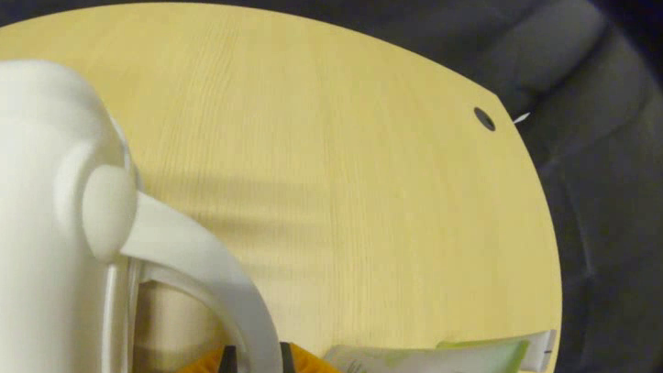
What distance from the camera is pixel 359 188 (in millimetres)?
325

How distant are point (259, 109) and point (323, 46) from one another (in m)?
0.217

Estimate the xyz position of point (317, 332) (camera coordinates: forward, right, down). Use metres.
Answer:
(0.227, -0.006, 0.143)

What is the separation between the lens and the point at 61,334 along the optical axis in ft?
0.170

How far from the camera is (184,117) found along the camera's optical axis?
10.78 inches

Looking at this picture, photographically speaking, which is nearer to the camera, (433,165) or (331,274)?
(331,274)

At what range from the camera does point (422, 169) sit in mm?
386

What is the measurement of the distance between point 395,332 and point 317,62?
410mm

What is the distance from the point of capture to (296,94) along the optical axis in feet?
1.162

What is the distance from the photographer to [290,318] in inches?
8.76

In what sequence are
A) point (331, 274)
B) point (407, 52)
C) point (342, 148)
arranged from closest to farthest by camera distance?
point (331, 274) < point (342, 148) < point (407, 52)

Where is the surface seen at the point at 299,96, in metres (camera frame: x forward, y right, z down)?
(0.355, -0.035, -0.129)

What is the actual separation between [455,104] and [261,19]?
15.73 inches

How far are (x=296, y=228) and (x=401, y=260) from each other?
12.5 centimetres

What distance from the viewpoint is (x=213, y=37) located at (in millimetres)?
356

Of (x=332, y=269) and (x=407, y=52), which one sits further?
(x=407, y=52)

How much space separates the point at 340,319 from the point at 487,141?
500 mm

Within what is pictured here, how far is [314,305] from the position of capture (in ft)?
0.785

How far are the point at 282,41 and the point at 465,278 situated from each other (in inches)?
18.07

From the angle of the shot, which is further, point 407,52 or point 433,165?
point 407,52

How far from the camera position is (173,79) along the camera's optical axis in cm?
29.3

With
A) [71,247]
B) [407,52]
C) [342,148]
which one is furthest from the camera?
[407,52]

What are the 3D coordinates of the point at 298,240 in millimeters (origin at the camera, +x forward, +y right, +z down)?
(263, -30, 56)
